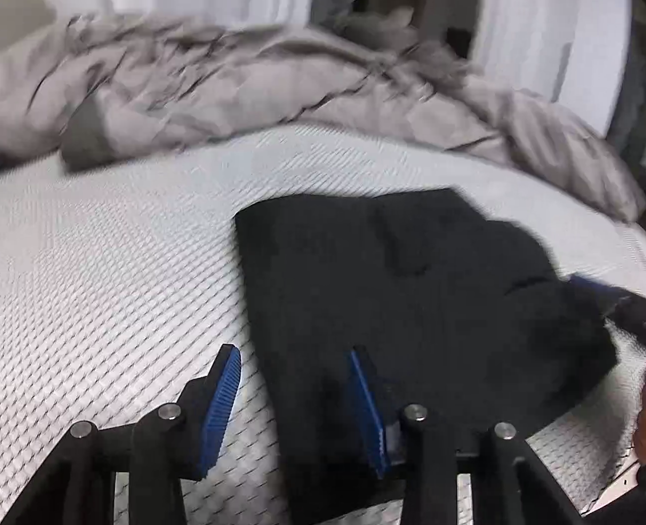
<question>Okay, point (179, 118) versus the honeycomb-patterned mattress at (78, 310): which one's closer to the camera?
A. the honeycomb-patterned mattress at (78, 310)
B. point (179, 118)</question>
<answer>A.</answer>
